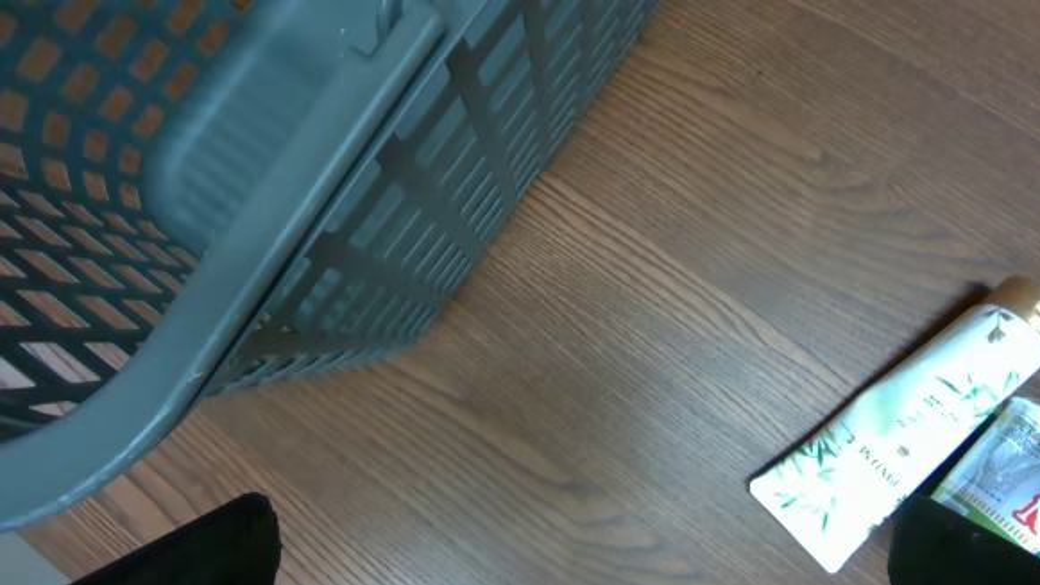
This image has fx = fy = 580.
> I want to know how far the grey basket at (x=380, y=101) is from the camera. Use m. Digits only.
0.138
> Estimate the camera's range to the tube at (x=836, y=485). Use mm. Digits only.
359
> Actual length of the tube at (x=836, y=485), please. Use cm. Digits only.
21.0
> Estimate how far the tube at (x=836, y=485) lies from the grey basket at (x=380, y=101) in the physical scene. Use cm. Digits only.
34.1
